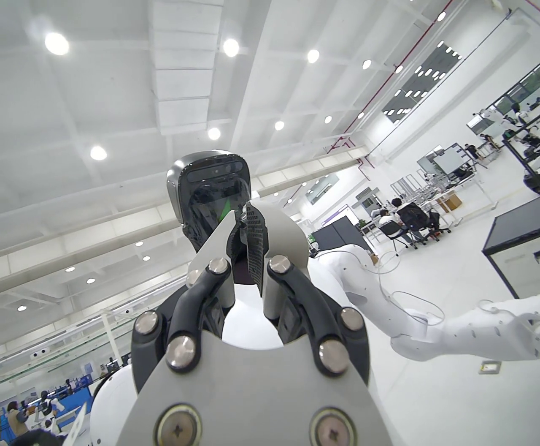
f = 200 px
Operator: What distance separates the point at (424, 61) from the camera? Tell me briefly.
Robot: In this image, the depth of the point at (424, 61) is roughly 5.333m.
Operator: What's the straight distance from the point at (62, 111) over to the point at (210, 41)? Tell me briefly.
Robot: The estimated distance from the point at (210, 41) to the point at (62, 111) is 2.413m.
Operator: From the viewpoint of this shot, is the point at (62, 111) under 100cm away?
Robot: no
